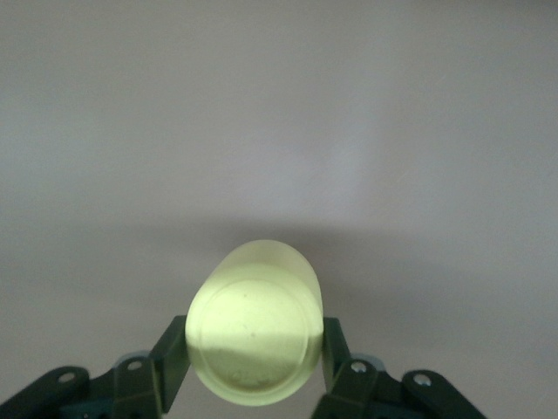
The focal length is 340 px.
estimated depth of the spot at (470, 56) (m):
0.296
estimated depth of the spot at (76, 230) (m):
0.329
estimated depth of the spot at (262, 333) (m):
0.131
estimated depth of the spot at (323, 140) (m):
0.308
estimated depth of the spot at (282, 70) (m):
0.309
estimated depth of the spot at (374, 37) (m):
0.302
